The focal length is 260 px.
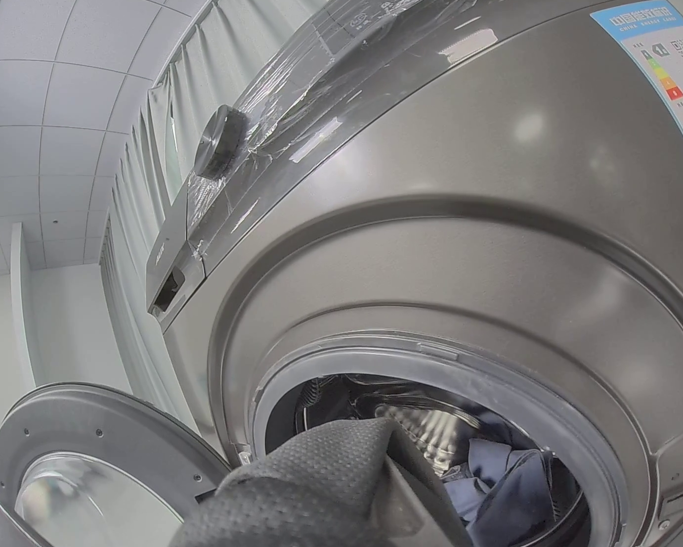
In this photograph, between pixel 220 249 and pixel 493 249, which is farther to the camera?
pixel 220 249

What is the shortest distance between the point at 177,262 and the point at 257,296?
119 mm

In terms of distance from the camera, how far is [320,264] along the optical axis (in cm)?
15.8

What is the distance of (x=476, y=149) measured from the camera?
96mm

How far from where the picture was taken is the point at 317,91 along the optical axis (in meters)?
0.129

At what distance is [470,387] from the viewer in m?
0.106

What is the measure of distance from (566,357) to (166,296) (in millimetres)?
393

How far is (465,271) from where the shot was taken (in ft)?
0.363

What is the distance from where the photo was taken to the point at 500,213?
97mm

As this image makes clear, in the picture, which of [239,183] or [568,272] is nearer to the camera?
[568,272]

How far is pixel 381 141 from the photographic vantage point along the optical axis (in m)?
0.118

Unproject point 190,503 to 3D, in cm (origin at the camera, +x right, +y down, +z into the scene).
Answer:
(-17.6, 25.7, 19.6)

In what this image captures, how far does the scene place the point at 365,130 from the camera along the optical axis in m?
0.122

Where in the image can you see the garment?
(305, 536)

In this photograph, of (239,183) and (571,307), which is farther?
(239,183)

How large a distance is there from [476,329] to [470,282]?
0.023 metres

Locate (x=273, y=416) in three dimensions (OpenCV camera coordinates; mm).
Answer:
(-63, 128, 207)

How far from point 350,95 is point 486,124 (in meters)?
0.071
